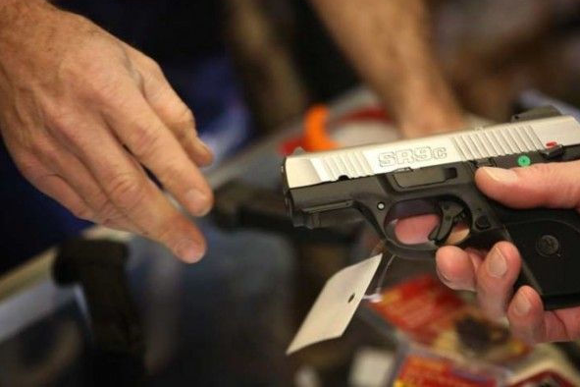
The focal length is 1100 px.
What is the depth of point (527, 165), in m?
0.557
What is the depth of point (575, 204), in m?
0.564
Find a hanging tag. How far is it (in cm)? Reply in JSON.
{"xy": [336, 304], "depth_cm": 56.0}
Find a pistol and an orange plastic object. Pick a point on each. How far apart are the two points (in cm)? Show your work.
Pistol: pixel (458, 201), depth ~ 55.6 cm
Orange plastic object: pixel (317, 130), depth ~ 76.5 cm
Gap across the image ~ 8.7 cm
Depth gap = 76.5 - 55.6 = 20.9 cm
Straight-line distance = sqrt(gap across the image**2 + depth gap**2) = sqrt(8.7**2 + 20.9**2) = 22.6 cm
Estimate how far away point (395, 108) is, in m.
0.792
